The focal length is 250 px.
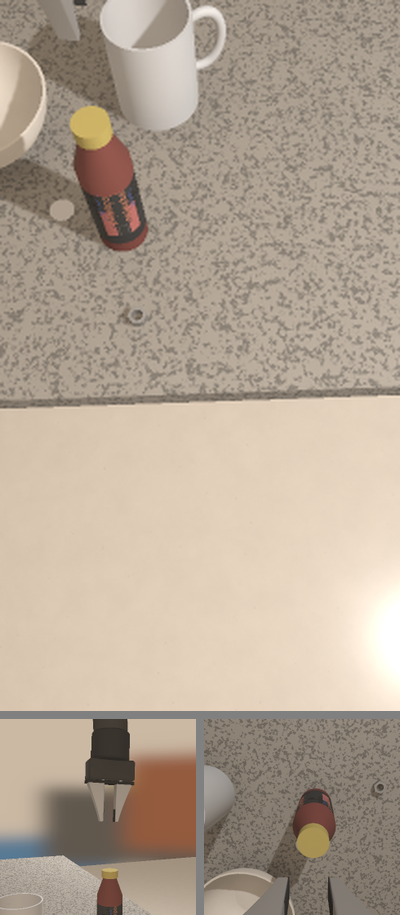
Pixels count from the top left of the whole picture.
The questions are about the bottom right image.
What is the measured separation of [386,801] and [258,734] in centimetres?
21.0

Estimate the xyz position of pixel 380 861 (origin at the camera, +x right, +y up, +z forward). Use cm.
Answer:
(12.3, -7.0, 39.8)

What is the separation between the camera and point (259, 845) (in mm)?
403

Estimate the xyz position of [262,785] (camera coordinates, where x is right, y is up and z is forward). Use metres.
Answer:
(-0.058, 0.046, 0.375)

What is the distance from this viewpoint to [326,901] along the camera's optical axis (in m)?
0.424

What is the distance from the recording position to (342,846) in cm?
39.5

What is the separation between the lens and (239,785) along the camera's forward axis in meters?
0.377

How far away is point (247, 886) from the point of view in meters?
0.421

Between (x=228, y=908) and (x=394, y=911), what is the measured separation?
10.85 inches

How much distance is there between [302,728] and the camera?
348 mm

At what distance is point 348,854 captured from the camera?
1.305 ft

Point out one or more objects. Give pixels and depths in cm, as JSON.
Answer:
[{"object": "bowl", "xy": [232, 900], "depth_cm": 42.9}, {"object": "bottle", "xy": [314, 823], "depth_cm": 24.7}, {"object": "nut", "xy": [381, 789], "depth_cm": 35.9}]

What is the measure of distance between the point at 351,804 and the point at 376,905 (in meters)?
0.178

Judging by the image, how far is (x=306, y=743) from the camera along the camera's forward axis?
13.91 inches
